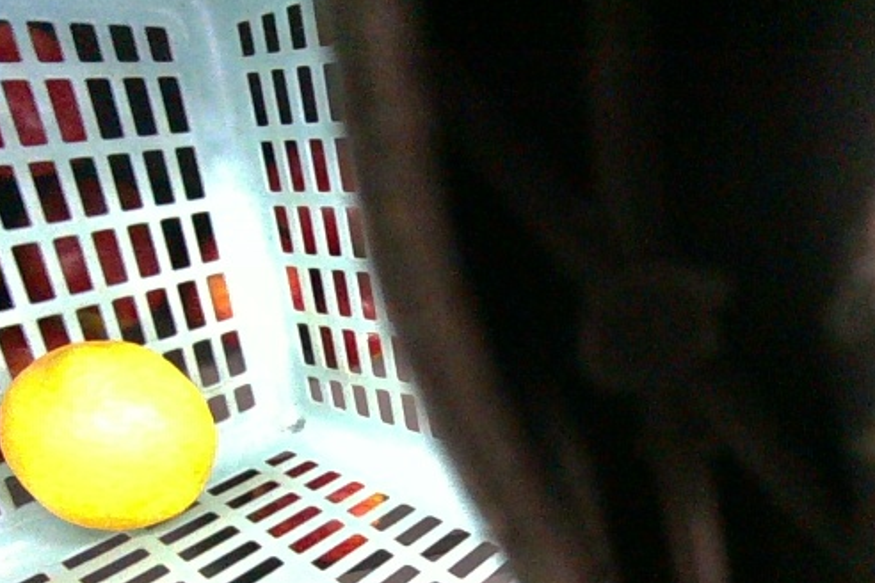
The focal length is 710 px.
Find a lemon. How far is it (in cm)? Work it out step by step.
Location: (109, 436)
Opposite edges: (107, 342), (107, 528)
Size in the image = 528 − 342 = 186 px
Physical size ≈ 7.0 cm
Depth = focal length × physical size / size in the image = 710 × 7.0 / 186 = 26.7 cm
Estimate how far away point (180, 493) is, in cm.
27.2
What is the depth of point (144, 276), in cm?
29.2
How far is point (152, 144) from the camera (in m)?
0.284
